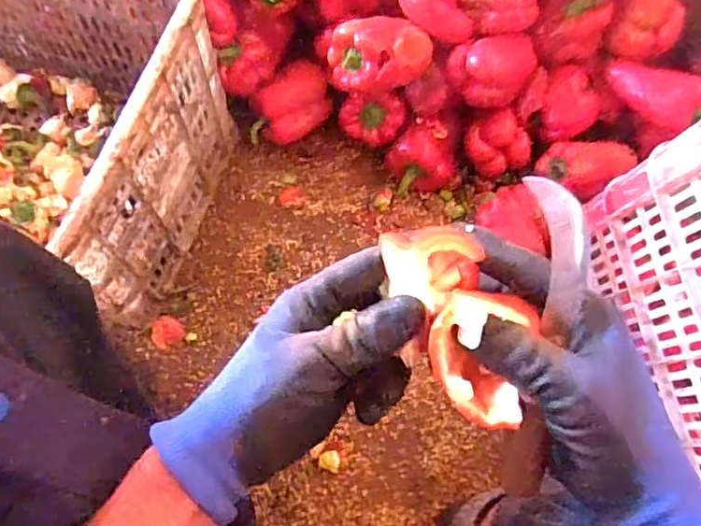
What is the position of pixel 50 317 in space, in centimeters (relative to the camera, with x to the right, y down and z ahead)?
(-17.0, 3.1, 32.0)

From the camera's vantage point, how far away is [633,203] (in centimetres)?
61.2

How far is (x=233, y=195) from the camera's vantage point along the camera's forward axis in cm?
82.1

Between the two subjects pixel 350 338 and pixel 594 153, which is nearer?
pixel 350 338

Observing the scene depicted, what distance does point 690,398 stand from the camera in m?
0.569

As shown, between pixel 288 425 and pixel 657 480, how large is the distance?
17.9 centimetres

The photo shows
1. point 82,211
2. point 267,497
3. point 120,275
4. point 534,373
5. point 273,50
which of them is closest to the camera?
point 534,373

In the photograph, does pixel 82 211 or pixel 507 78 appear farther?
pixel 507 78

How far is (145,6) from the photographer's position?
2.101ft

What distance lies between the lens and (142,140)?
54.8 cm

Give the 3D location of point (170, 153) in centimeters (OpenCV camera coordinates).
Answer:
(-20.2, -12.3, 63.1)

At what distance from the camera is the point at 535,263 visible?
0.996 ft

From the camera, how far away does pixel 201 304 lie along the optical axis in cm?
75.7

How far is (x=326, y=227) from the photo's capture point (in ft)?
2.656

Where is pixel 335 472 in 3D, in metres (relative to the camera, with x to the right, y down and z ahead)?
(-0.019, 0.256, 0.696)

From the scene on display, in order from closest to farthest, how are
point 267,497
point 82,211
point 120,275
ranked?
point 82,211, point 120,275, point 267,497

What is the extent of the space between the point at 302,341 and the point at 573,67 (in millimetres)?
635

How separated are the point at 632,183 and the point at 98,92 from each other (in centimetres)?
72.8

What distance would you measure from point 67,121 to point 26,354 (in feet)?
2.007

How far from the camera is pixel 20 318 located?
0.306 m

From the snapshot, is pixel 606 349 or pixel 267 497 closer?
pixel 606 349

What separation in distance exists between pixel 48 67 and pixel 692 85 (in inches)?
35.19

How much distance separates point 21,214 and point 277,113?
1.194 ft
